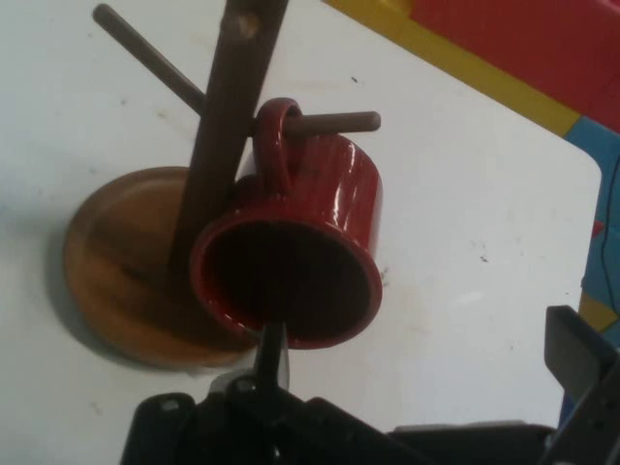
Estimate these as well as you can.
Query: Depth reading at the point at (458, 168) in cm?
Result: 54 cm
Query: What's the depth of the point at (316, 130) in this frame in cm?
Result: 28 cm
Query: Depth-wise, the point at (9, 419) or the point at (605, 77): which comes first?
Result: the point at (9, 419)
